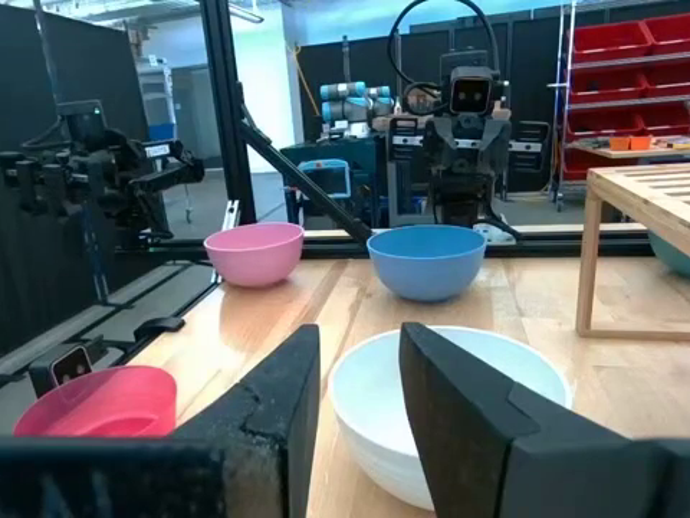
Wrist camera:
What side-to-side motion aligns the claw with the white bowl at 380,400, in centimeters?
right 4.0 centimetres
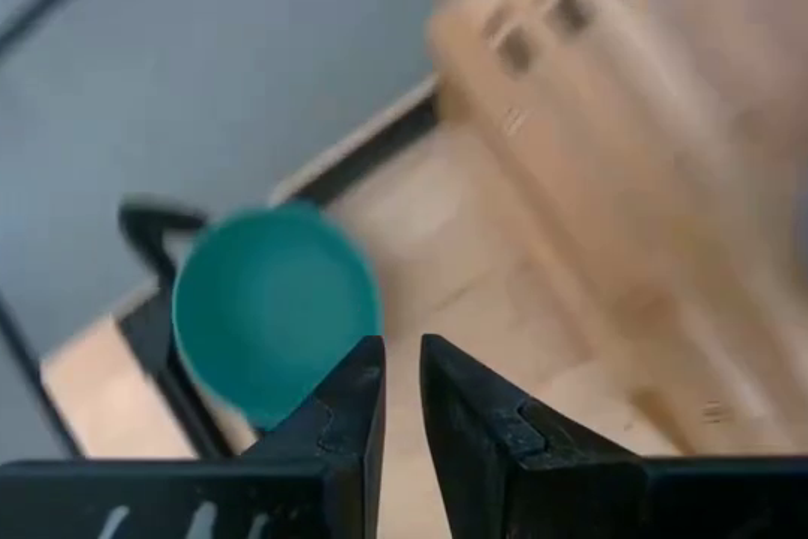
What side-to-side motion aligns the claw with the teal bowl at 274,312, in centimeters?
left 8.3 centimetres
